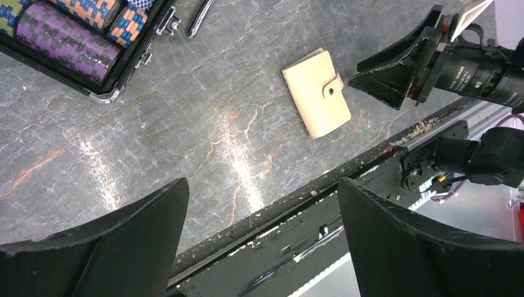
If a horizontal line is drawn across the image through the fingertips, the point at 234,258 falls below it.
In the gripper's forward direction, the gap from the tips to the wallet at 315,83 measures 22.0 centimeters.
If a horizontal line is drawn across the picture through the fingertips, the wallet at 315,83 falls above it.
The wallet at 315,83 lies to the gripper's right.
